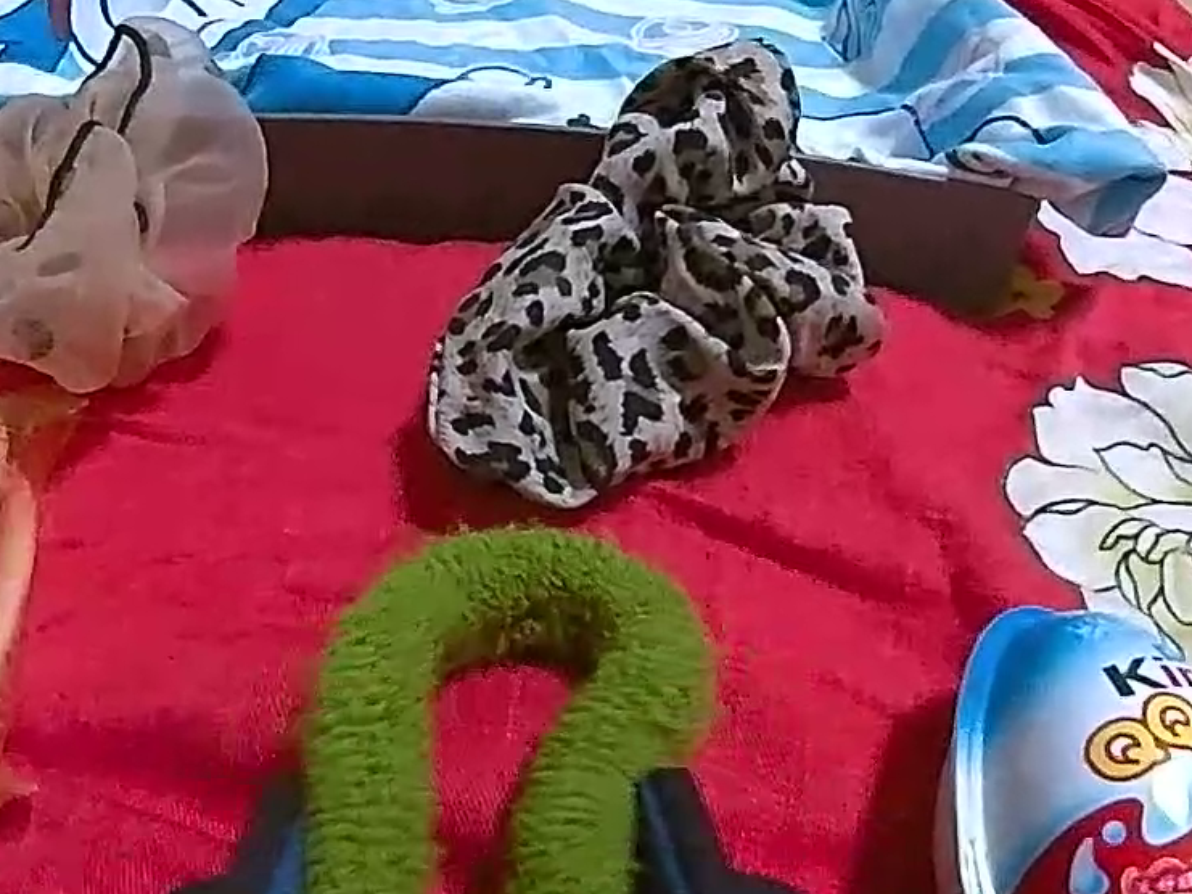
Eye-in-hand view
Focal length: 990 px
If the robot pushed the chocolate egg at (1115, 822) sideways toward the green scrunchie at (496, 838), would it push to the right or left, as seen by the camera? left
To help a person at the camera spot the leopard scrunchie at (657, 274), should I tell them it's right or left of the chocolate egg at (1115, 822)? left
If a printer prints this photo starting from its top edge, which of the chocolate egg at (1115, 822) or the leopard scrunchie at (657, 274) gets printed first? the leopard scrunchie
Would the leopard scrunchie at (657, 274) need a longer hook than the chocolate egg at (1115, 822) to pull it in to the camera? yes
